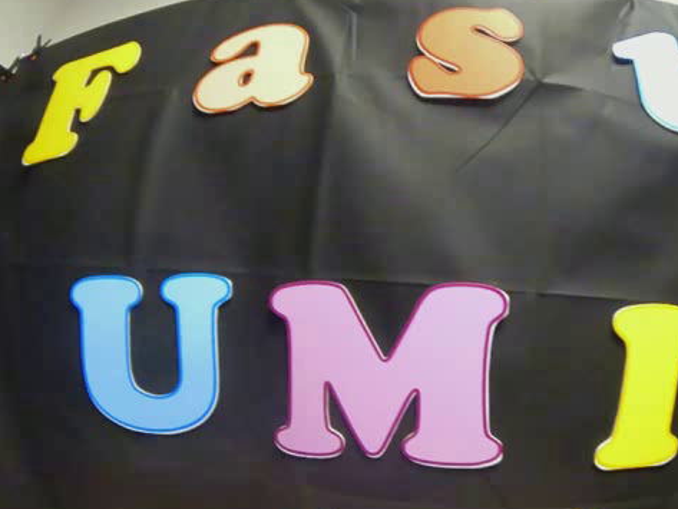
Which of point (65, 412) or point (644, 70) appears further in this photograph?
point (65, 412)

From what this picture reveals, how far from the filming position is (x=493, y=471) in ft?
1.95

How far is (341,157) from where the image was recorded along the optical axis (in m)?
0.73

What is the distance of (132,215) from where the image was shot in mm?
786

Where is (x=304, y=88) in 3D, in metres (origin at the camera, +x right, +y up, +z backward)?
(-0.073, 0.335, -0.774)

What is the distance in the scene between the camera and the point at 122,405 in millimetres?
733

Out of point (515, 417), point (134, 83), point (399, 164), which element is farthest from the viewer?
point (134, 83)

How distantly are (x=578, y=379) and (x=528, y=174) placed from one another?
36.7cm

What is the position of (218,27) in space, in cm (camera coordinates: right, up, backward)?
(-27.8, 54.5, -84.5)

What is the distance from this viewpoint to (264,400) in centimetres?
69.4

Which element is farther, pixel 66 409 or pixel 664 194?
pixel 66 409

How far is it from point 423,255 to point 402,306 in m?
0.09

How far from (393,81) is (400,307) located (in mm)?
437

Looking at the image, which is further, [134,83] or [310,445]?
[134,83]

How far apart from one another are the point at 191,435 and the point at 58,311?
1.276ft

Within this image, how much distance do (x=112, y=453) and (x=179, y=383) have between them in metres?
0.24

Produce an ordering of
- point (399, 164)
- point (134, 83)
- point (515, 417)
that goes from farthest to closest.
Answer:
point (134, 83) > point (399, 164) > point (515, 417)

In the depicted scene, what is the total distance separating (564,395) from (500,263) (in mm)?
245

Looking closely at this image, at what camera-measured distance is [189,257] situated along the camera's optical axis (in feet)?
2.48

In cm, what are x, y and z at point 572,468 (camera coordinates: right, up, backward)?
(34.8, -36.6, -56.3)

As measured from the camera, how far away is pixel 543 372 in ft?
1.97

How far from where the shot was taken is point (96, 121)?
0.86m

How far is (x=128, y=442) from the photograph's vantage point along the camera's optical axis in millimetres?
723
